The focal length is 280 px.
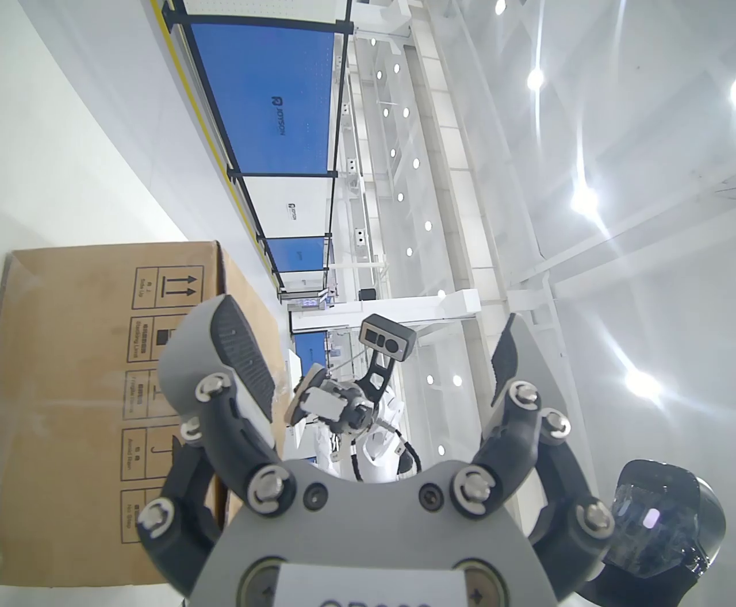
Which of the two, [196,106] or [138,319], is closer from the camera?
[138,319]

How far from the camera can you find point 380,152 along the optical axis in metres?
9.349

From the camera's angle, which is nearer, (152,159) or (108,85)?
(108,85)

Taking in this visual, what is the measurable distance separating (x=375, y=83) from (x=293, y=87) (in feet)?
30.431

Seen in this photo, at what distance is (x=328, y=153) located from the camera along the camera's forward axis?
110.40 inches

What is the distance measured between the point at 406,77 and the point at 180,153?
9800 mm

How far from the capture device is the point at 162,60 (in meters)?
1.531

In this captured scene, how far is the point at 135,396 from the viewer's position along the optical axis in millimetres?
177

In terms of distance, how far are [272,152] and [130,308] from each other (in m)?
3.059

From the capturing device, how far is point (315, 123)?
2447 millimetres

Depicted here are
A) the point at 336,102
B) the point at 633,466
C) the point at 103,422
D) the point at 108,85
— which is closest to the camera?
the point at 103,422

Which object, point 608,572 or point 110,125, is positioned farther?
point 110,125

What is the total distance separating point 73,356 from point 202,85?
278.5 cm

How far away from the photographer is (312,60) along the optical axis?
1.918m

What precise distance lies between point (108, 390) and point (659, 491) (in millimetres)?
797

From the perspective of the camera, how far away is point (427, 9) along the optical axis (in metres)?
7.655

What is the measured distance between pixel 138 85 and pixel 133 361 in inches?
77.45

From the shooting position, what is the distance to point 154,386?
18.0 cm

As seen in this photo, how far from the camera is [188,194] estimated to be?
1.951m

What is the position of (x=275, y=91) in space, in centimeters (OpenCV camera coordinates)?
(-80.3, -169.9, 211.4)

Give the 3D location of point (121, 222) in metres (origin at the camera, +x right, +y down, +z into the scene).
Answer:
(-0.320, -0.102, 0.328)

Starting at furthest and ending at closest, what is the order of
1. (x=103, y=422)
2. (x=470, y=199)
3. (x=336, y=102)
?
(x=470, y=199) > (x=336, y=102) > (x=103, y=422)

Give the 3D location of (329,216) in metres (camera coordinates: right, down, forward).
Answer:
(-0.661, -1.255, 3.949)
